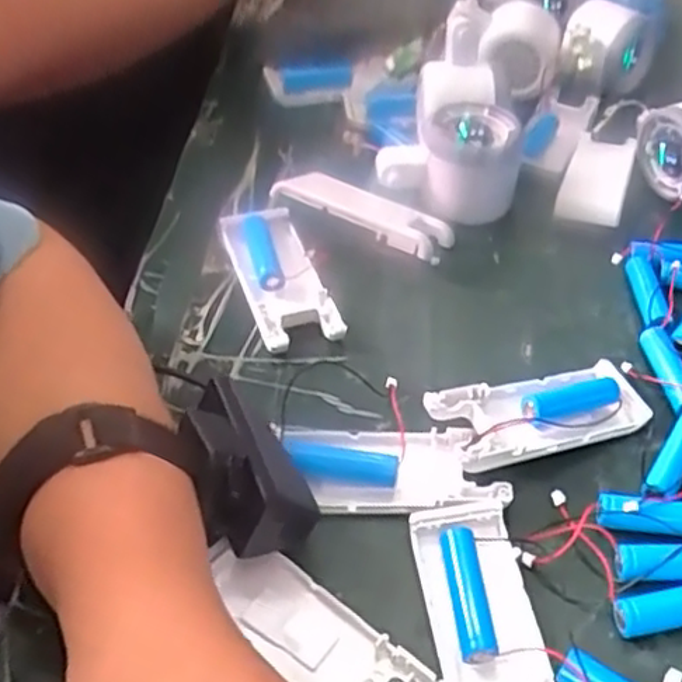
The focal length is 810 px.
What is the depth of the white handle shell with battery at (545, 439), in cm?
36.9
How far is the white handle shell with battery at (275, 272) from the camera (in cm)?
43.9
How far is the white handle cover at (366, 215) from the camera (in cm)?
47.7
